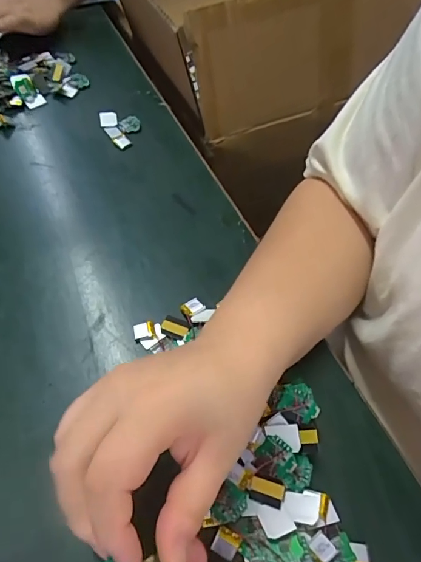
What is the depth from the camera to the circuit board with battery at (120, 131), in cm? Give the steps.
Edge pixels: (100, 125), (141, 125)
Real span across the line of sight ~ 4.5 cm
Span in pixels = 141 - 100 = 41 px
Focal length ~ 430 px
Distance = focal length * real span / span in pixels = 430 * 4.5 / 41 = 47.2 cm
